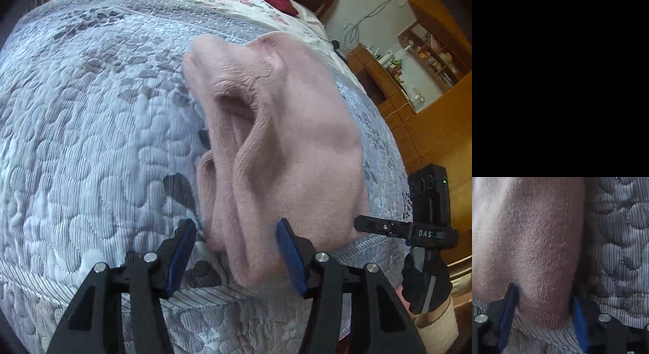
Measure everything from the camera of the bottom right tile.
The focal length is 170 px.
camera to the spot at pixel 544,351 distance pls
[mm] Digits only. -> 154
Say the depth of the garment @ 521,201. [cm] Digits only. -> 10.5
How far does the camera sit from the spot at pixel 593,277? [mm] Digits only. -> 131
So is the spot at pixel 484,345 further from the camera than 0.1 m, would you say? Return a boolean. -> false
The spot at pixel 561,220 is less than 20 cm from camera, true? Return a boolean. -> true
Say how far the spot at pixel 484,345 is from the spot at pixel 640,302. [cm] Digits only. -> 10.2
